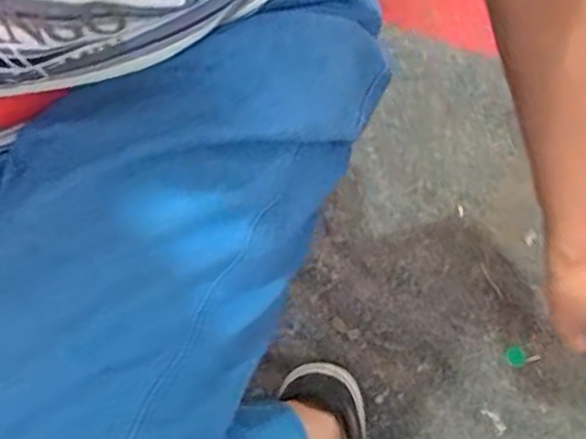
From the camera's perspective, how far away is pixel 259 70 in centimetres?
30.1

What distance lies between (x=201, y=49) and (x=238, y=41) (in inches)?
0.67

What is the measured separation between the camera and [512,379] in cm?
61.4

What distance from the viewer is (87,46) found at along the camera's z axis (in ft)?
0.819

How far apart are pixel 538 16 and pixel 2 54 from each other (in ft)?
0.804

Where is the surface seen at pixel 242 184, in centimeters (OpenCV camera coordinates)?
(-2.1, -1.4, 28.9)

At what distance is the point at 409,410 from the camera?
1.987 feet

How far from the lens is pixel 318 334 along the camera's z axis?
0.639 meters

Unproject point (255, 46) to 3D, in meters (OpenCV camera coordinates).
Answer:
(-0.016, -0.077, 0.303)

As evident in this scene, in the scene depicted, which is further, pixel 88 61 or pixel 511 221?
pixel 511 221

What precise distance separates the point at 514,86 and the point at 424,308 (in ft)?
0.996

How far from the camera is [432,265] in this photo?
0.663m

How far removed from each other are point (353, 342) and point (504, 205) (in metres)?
0.216

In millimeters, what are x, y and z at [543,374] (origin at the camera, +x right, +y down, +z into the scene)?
(243, 151, 616)

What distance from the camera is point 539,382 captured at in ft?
2.010

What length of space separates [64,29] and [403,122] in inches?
20.84

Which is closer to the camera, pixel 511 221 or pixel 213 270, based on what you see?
pixel 213 270

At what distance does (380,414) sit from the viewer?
0.603 m

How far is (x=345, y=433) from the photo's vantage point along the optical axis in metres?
0.536
